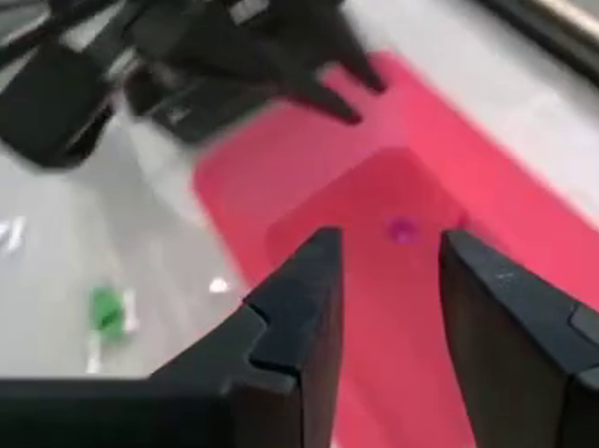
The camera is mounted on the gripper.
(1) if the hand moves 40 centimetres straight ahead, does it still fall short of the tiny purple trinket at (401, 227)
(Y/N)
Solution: N
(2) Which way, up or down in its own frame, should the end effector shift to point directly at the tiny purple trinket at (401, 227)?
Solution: down
